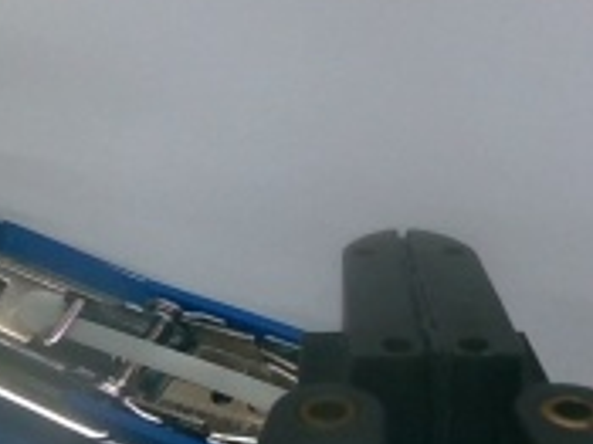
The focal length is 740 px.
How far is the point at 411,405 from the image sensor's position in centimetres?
7.7

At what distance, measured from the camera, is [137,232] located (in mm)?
179

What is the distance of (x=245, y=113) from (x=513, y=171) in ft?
0.244

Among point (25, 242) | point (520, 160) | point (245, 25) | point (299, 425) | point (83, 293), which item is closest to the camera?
point (299, 425)

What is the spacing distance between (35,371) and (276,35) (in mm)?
139

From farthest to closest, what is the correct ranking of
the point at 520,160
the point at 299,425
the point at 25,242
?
the point at 520,160
the point at 25,242
the point at 299,425

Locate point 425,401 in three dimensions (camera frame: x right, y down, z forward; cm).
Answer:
(1.4, 1.9, 7.7)

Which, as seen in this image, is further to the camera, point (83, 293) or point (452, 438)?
point (83, 293)

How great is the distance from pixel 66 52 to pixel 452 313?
0.607 ft

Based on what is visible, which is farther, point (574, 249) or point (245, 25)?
point (245, 25)

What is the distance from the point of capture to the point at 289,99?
0.209 m

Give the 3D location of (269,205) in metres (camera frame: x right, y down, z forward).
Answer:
(-0.006, -0.004, 0.182)

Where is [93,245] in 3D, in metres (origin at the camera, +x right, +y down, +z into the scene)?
(-0.048, 0.006, 0.178)

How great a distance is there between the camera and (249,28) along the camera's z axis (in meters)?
0.236

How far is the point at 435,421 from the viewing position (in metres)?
0.077

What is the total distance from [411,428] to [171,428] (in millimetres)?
37

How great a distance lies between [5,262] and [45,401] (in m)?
0.027

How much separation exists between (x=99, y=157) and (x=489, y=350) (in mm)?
146

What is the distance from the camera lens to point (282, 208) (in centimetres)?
18.1

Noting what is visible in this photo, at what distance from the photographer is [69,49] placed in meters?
0.235

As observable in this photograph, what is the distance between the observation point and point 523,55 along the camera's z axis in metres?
0.215

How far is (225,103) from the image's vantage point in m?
0.211

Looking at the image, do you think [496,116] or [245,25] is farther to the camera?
[245,25]
